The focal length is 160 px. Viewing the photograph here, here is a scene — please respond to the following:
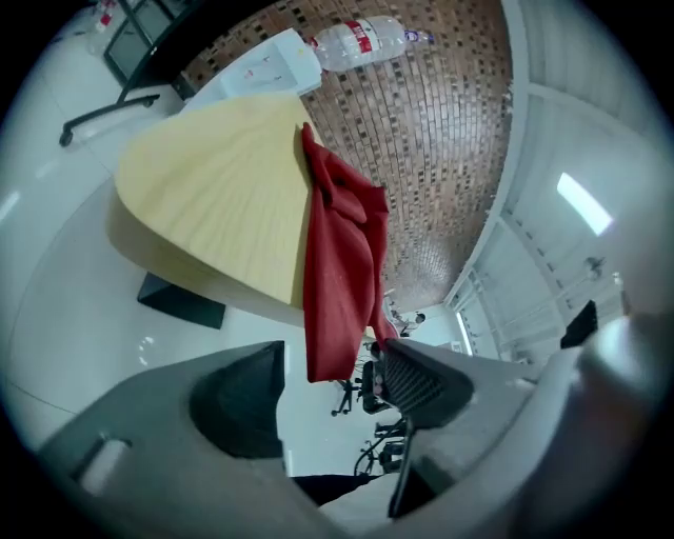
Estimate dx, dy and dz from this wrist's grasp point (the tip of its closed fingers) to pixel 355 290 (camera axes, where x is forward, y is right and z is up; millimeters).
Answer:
(53, 11, 28)

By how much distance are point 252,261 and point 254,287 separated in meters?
0.013

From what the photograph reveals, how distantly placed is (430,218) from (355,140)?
1.224 m

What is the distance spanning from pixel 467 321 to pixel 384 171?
15.608 feet

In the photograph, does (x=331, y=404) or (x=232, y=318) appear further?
(x=331, y=404)

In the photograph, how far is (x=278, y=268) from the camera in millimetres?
86

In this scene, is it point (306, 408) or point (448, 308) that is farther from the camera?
point (448, 308)

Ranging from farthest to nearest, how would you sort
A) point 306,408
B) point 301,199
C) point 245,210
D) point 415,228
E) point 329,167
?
point 415,228, point 306,408, point 329,167, point 301,199, point 245,210

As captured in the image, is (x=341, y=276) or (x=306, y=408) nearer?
(x=341, y=276)

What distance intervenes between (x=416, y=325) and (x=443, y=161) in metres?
3.178

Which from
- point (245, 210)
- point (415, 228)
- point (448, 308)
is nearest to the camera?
point (245, 210)

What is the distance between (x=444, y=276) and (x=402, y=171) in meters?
2.653

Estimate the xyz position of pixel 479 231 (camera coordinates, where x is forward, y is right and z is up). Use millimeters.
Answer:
(1881, 2129, 513)

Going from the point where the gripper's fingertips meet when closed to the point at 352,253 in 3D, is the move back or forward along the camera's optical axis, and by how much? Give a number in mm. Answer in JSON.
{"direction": "forward", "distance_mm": 59}

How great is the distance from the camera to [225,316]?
73.0cm

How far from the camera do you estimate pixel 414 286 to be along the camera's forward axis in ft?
10.403

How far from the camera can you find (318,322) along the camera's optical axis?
0.365 feet

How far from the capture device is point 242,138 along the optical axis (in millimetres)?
79

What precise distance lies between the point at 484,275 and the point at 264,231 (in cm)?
402.0

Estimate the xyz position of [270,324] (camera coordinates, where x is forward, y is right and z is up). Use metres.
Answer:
(1.033, -0.466, -0.417)

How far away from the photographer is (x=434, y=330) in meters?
4.124

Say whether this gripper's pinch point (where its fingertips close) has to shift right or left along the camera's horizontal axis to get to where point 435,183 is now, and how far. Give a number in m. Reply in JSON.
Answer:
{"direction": "right", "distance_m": 0.950}

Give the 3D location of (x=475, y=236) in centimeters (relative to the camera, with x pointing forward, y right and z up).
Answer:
(197.7, 213.0, 44.8)

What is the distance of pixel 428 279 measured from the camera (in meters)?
2.970

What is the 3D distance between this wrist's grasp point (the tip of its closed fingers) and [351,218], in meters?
0.198

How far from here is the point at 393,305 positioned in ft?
12.603

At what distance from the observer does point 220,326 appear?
66.5cm
